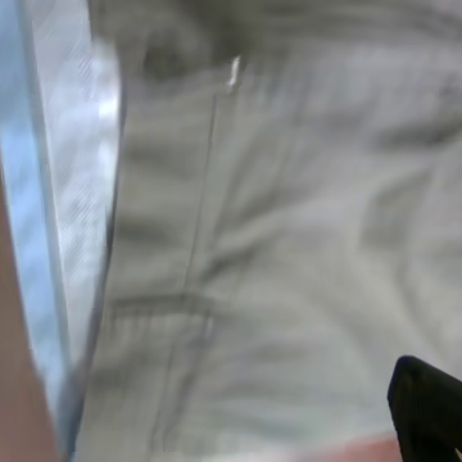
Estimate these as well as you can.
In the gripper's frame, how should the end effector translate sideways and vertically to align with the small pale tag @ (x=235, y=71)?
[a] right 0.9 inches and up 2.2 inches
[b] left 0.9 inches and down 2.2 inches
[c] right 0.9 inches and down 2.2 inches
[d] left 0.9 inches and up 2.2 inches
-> a
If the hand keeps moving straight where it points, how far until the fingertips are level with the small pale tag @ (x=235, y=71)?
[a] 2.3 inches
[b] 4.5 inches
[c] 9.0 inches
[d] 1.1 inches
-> b
